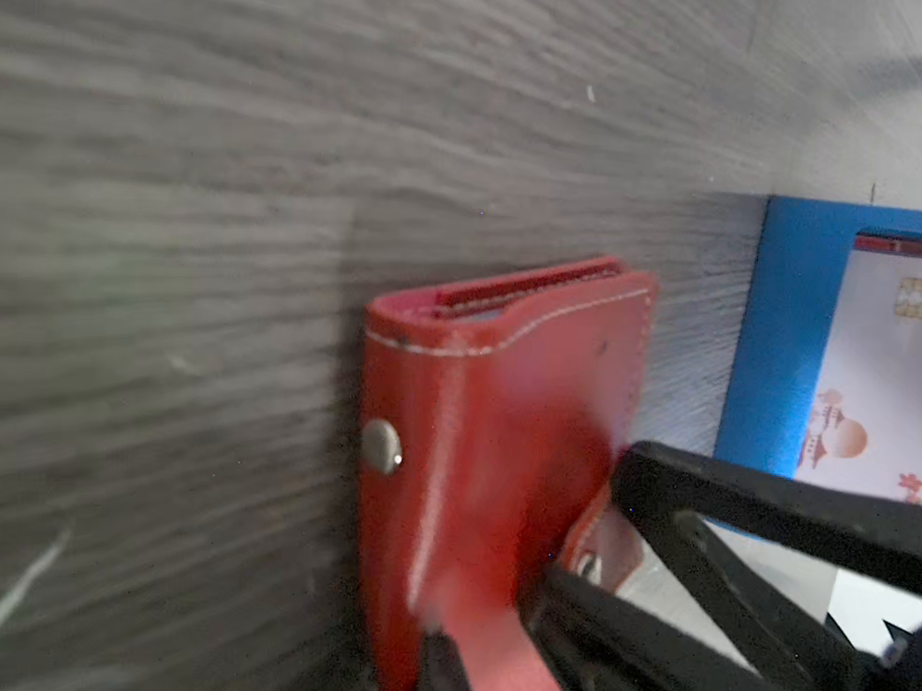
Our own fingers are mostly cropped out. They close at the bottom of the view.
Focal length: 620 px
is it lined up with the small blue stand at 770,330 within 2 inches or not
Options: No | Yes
No
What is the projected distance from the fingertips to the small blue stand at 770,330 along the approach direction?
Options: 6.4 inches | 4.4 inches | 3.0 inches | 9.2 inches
4.4 inches
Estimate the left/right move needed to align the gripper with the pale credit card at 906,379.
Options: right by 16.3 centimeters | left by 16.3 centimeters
right by 16.3 centimeters
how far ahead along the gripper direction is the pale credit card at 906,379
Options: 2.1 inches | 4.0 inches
4.0 inches
